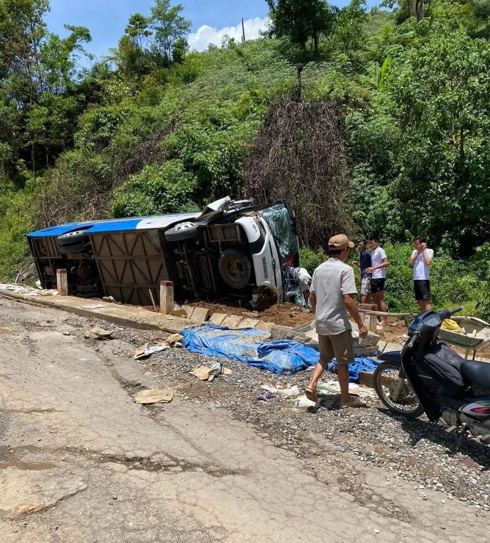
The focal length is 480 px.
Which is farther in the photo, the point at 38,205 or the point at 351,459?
the point at 38,205

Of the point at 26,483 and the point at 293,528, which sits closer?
the point at 293,528

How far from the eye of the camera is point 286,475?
12.7 ft

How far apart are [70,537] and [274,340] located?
439 centimetres

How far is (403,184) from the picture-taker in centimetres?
1373

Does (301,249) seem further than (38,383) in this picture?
Yes

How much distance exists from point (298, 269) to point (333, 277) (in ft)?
18.8

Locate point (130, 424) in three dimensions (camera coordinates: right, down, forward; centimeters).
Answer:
(-116, 154, 490)

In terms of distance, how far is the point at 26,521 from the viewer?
3.27 metres

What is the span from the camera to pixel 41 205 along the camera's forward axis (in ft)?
71.5

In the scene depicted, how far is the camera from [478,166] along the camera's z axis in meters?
11.8

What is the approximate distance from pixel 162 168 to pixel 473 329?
13.4 m

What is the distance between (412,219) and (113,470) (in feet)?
36.5

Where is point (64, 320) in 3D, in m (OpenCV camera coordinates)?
(-3.92, 1.05, 10.48)

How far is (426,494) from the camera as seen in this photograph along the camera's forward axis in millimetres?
3604

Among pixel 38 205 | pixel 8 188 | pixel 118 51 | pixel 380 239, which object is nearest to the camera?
pixel 380 239

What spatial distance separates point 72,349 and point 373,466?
5.50m

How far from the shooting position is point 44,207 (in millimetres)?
21438

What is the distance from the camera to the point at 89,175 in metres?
21.7

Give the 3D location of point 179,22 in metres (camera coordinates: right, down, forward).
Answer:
(-4.89, -18.55, 36.16)

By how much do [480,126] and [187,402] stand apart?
10.2 m

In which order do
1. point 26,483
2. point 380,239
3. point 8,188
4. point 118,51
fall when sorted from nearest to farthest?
point 26,483, point 380,239, point 8,188, point 118,51

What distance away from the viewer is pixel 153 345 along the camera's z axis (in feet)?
25.3
